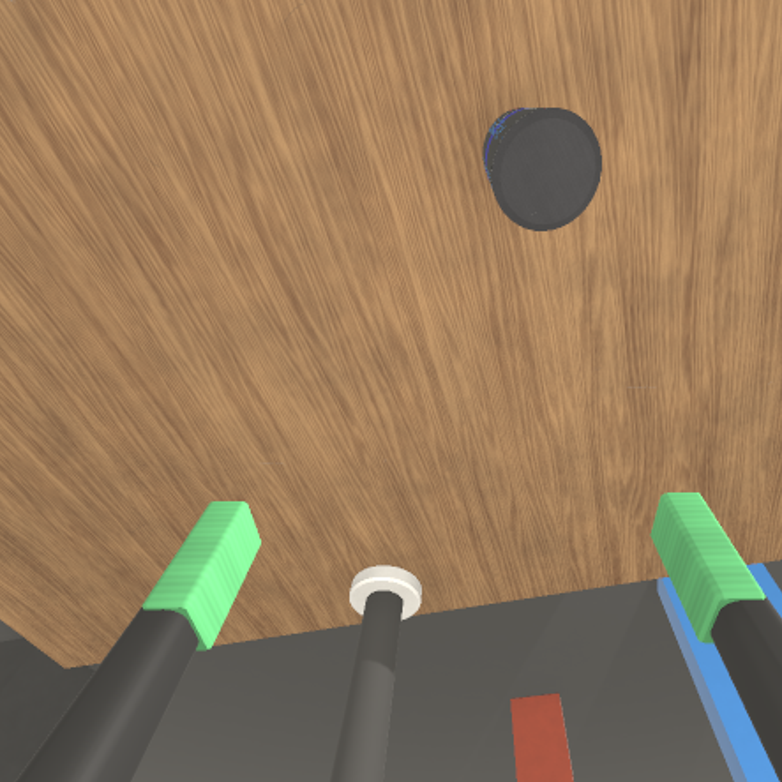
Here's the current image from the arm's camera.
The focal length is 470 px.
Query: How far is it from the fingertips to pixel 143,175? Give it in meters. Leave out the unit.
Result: 0.400
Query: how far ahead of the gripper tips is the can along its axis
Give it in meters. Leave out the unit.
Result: 0.189
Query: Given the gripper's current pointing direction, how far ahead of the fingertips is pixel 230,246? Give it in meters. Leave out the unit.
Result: 0.326
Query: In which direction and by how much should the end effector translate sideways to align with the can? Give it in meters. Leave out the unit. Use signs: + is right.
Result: 0.040
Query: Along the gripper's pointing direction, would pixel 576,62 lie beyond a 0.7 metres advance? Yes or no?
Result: No
